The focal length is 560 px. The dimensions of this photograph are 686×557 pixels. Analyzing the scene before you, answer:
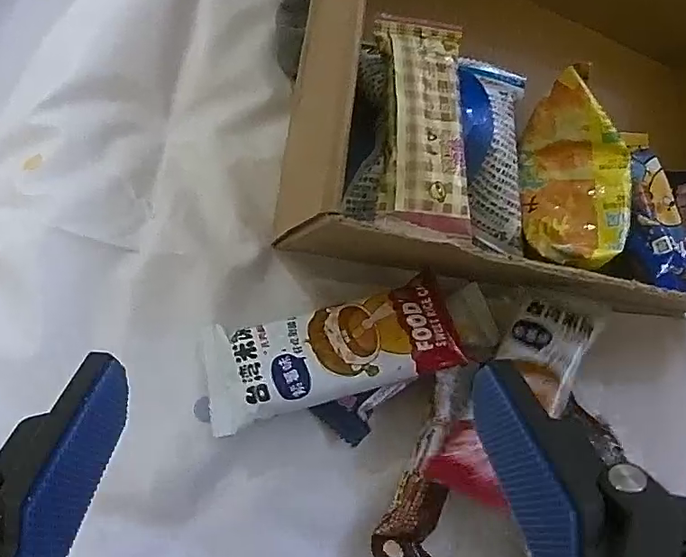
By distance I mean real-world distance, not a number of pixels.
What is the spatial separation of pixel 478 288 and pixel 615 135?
0.092m

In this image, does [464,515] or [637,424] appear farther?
[637,424]

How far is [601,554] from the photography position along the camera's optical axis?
2.58 inches

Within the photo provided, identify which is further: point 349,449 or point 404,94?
point 349,449

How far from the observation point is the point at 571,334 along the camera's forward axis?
234mm

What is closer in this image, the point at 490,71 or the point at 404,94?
the point at 404,94

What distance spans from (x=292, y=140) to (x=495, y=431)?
0.165 m

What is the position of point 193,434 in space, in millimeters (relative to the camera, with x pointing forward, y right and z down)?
(205, -57, 62)

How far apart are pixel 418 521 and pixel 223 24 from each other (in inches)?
10.23

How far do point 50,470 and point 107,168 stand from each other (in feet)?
0.604

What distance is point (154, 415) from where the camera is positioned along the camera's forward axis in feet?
0.665

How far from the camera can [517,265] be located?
0.568ft

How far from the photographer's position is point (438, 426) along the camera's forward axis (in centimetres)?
21.3

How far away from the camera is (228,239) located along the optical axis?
0.236m

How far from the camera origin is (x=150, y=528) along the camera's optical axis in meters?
0.188

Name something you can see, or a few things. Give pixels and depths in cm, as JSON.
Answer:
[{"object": "brown bar", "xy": [417, 498], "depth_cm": 20.4}, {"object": "white sheet", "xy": [79, 111], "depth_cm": 23.3}, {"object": "white rice bar", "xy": [327, 359], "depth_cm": 20.9}]

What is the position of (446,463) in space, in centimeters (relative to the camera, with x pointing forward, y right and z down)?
(20.2, 4.0, 7.1)

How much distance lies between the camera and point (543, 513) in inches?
3.13
